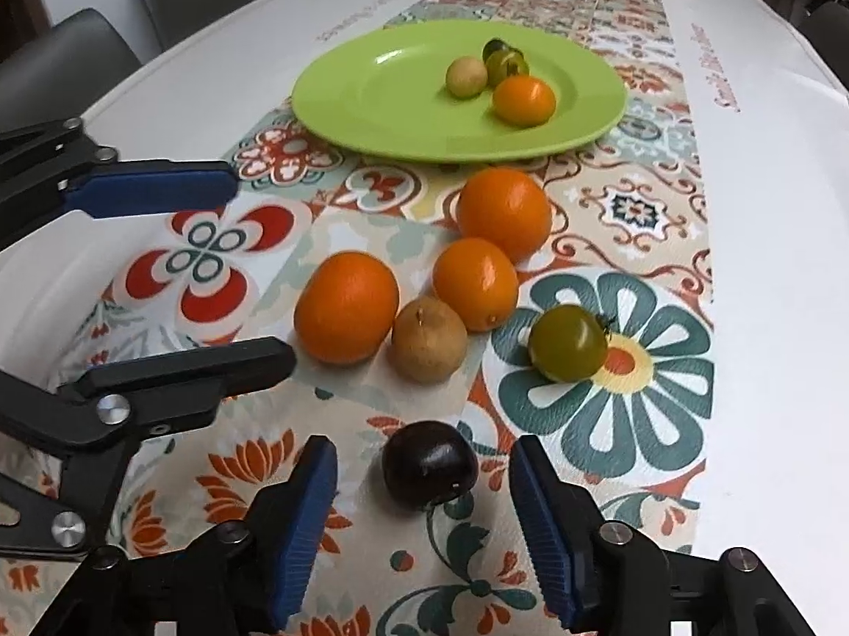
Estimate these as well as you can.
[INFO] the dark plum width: 2.7 cm
